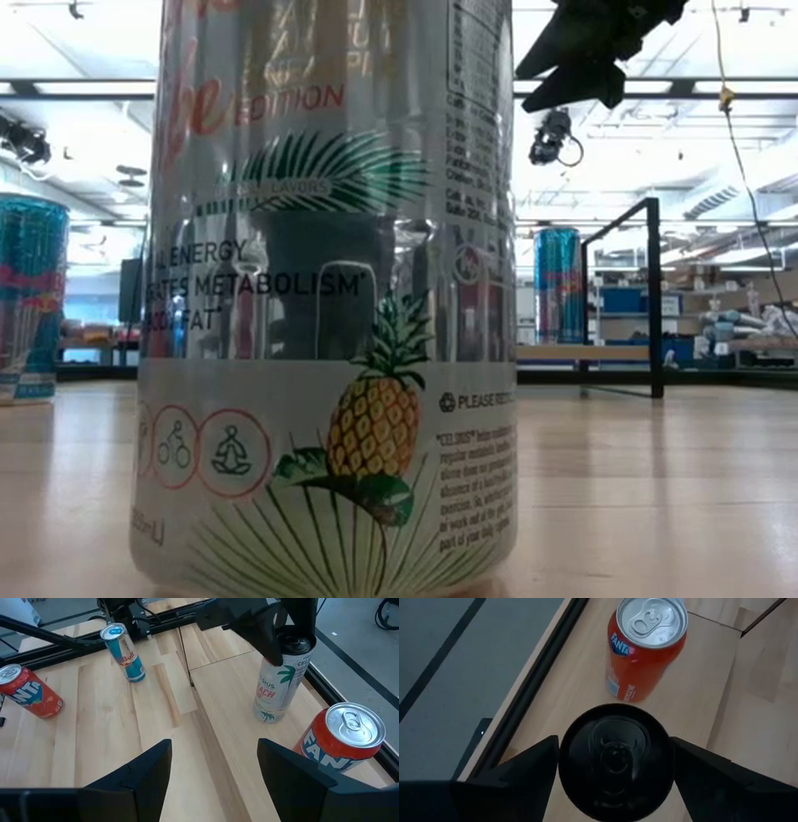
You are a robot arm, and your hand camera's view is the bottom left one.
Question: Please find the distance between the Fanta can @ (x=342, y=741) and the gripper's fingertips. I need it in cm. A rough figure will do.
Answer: 16

